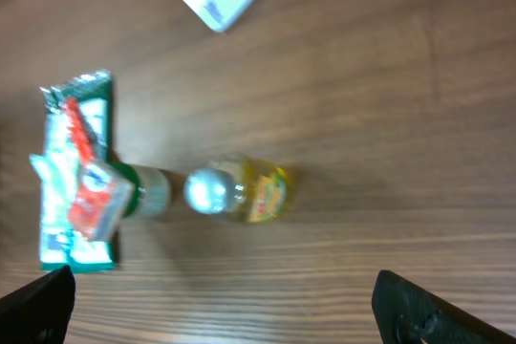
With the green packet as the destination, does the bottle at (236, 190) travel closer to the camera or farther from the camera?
farther

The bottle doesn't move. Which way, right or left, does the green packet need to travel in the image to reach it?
right

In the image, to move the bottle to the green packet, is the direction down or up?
down

